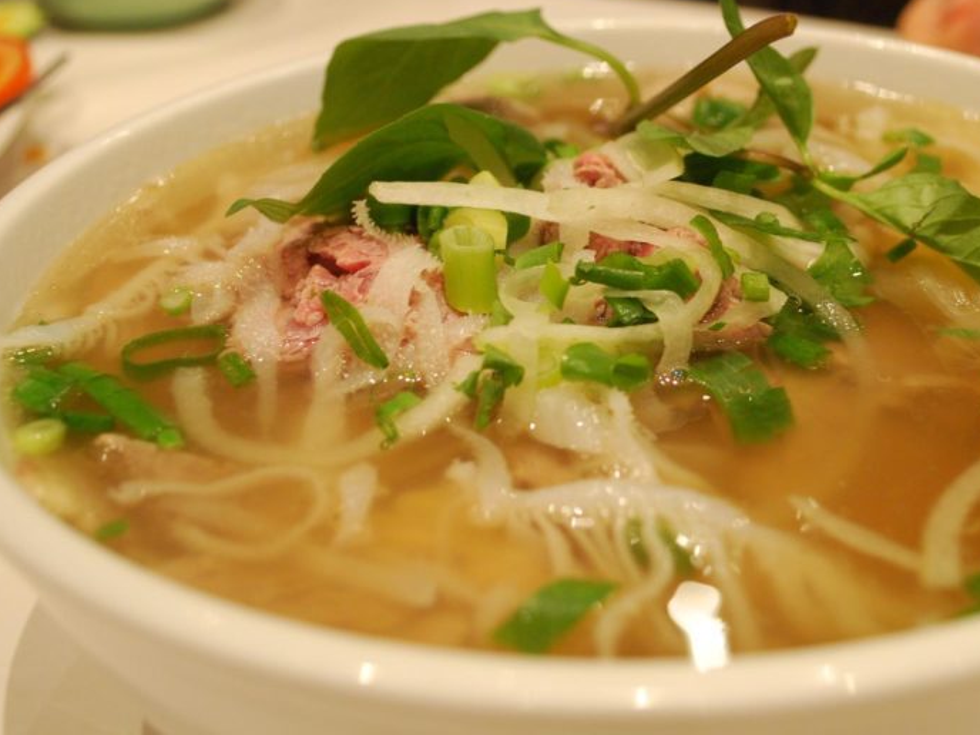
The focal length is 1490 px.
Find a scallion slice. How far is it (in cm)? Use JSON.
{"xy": [640, 274], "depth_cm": 20.5}
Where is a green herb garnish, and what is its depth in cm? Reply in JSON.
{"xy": [423, 69], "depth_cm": 24.7}
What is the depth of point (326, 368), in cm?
21.1
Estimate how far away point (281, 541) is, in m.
0.18
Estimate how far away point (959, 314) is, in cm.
22.5
